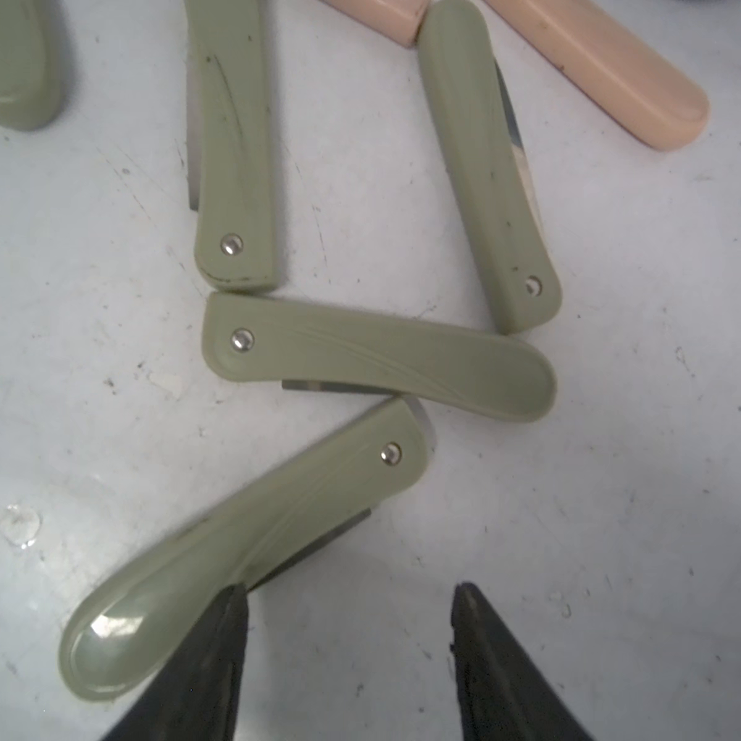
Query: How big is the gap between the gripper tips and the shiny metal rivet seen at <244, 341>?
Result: 6.6 cm
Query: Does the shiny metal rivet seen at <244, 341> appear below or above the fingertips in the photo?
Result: above
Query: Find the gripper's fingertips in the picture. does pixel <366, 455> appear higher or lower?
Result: higher
